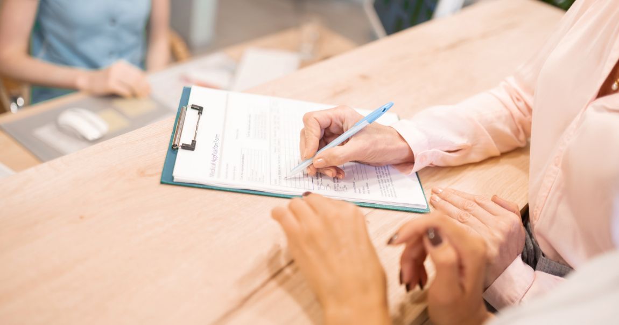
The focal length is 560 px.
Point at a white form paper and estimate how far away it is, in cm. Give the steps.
Location: (273, 152)
Opposite edges: (184, 126), (422, 193)
Size in the image = sqrt((422 - 184)^2 + (193 - 126)^2) = 247 px
True size ≈ 26.6 cm
Distance from the camera = focal length * true size / size in the image = 560 * 26.6 / 247 = 60.3 cm
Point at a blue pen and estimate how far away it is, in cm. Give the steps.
Location: (344, 136)
Opposite edges: (285, 177), (392, 103)
Size in the image = sqrt((392 - 285)^2 + (177 - 103)^2) = 130 px
True size ≈ 13.7 cm
Distance from the camera = focal length * true size / size in the image = 560 * 13.7 / 130 = 59.0 cm
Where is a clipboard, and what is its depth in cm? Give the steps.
Location: (192, 144)
Opposite edges: (170, 139), (428, 211)
Size in the image = sqrt((428 - 170)^2 + (211 - 139)^2) = 268 px
True size ≈ 27.8 cm
Distance from the camera = focal length * true size / size in the image = 560 * 27.8 / 268 = 58.1 cm
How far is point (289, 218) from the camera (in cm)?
49.7
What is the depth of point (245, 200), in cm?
55.4
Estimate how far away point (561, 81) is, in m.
0.639
